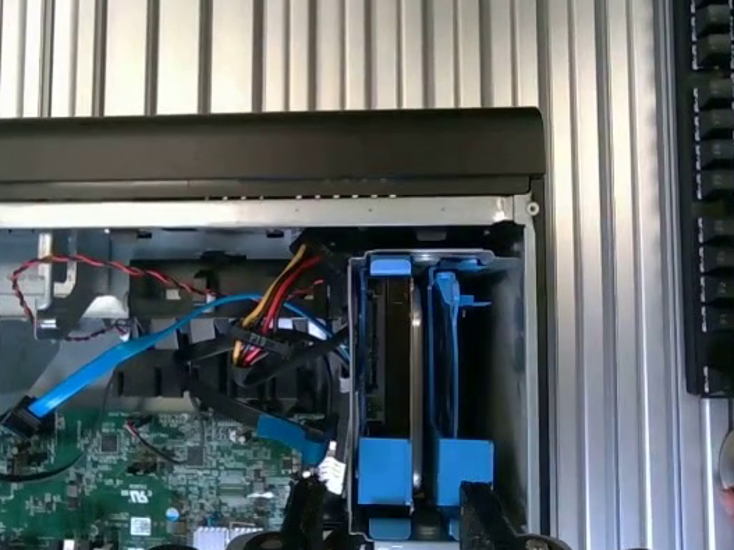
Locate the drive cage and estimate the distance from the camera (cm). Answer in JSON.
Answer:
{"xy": [510, 368], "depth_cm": 23.5}

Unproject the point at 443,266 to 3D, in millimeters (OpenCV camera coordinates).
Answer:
(34, -4, 247)

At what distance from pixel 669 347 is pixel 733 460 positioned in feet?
0.266

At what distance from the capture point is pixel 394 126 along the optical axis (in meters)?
0.218

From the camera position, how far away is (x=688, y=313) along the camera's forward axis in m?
0.366

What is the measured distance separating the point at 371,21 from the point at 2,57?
0.278 m

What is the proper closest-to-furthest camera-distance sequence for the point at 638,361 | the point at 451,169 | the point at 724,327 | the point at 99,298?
the point at 451,169, the point at 99,298, the point at 724,327, the point at 638,361

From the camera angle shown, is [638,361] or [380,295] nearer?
[380,295]

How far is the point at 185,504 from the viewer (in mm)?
351

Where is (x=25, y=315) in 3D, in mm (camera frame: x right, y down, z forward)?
(-182, 21, 282)

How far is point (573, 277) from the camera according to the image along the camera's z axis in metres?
0.382

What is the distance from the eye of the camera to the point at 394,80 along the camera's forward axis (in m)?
0.396

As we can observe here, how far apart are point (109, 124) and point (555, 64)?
12.06 inches

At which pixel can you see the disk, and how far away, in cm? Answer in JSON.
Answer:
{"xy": [390, 354], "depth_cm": 22.6}

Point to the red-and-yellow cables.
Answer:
(279,294)

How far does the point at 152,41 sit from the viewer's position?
1.316 feet

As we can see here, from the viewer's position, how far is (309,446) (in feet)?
0.617

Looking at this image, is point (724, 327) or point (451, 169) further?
point (724, 327)

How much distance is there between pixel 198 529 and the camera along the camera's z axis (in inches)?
13.64

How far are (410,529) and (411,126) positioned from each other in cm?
16.1
